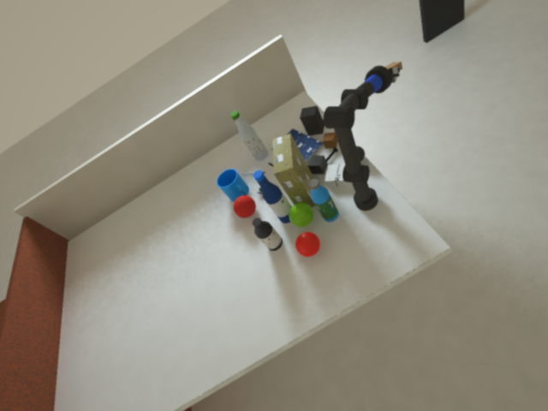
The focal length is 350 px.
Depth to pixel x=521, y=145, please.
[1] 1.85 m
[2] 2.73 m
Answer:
1
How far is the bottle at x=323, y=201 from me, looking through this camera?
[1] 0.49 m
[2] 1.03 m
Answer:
2
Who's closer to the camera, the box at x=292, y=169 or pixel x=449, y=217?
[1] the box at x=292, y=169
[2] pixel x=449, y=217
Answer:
1
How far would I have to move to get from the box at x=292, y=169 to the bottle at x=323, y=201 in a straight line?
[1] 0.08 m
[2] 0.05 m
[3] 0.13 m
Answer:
3
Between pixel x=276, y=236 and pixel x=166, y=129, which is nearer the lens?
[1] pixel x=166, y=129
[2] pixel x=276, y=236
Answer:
2
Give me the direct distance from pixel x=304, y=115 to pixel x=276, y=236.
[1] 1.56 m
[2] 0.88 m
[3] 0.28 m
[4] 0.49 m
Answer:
4
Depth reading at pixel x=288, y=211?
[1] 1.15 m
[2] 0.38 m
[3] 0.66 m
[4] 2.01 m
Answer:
1
